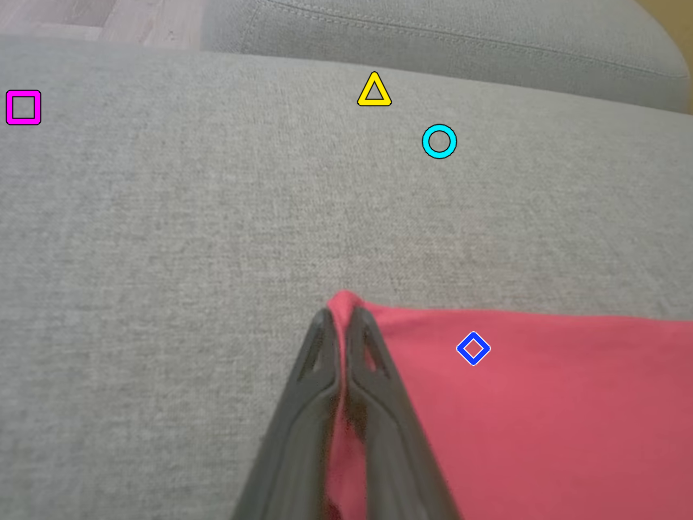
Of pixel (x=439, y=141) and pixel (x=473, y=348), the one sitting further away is pixel (x=439, y=141).
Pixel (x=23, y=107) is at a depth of 14.8 cm.
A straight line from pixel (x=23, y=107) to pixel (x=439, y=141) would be 16.5 cm long.
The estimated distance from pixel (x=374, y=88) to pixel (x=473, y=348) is 14.5 cm.
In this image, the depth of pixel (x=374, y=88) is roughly 20.2 cm.
